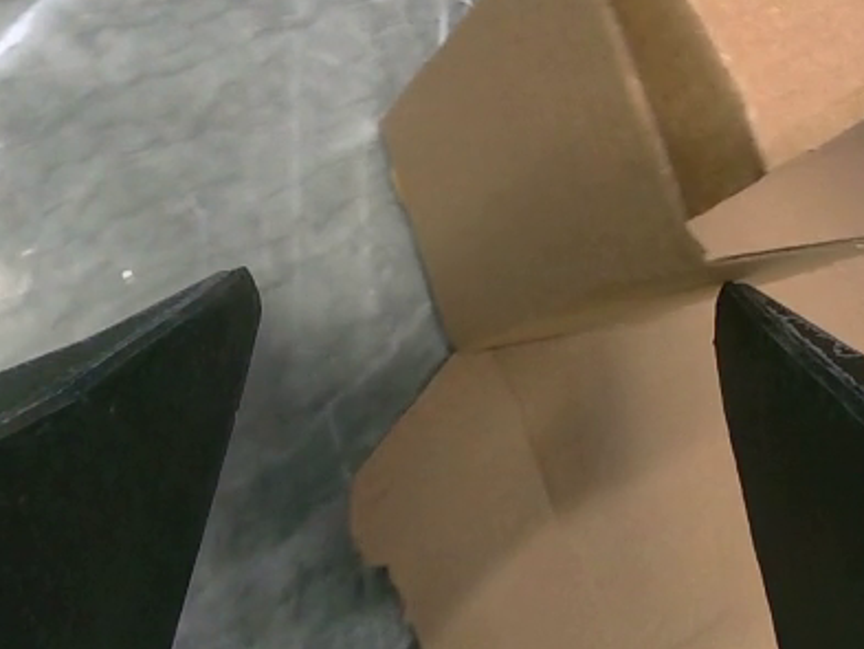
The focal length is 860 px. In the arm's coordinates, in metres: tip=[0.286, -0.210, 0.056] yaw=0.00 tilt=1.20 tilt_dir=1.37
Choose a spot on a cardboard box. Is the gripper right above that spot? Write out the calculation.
Cardboard box: pixel (662, 113)
Going straight down, the gripper lands at: (398, 326)
Offset right in the image ≈ 0.005 m
Offset up in the image ≈ 0.019 m
Image right, in the arm's axes = (cos(yaw), sin(yaw)) = (cos(0.00), sin(0.00)) = (1.000, 0.000)
Image up, in the arm's axes = (-sin(yaw), cos(yaw)) = (0.000, 1.000)
Move = offset right × image right + offset up × image up = 0.005 × (1.000, 0.000) + 0.019 × (0.000, 1.000) = (0.005, 0.019) m
Goal = tip + move = (0.286, -0.210) + (0.005, 0.019) = (0.291, -0.191) m
Distance to move = √(0.005² + 0.019²) = 0.01965 m
Lined up (within 0.02 m)? 0.01965 < 0.02, so yes
